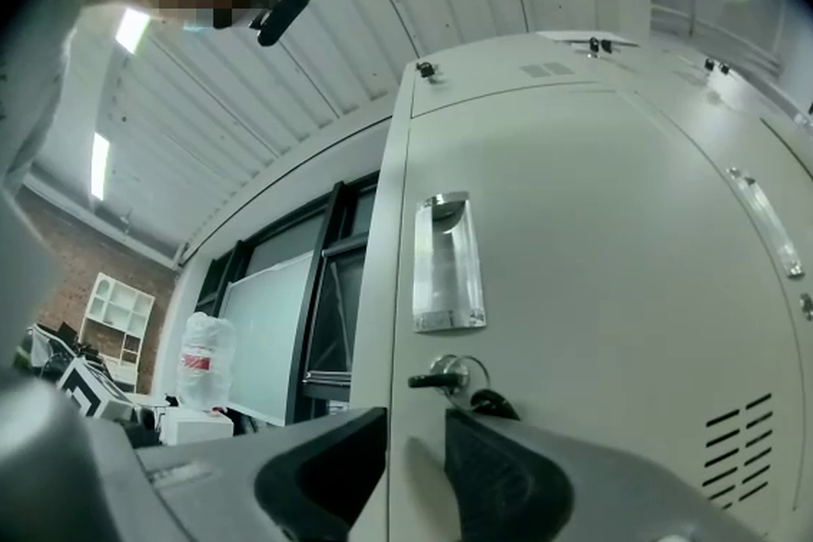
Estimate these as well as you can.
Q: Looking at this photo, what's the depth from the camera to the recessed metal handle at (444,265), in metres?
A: Roughly 0.138 metres from the viewpoint.
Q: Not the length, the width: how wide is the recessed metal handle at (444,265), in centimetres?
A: It's about 4.2 centimetres across.
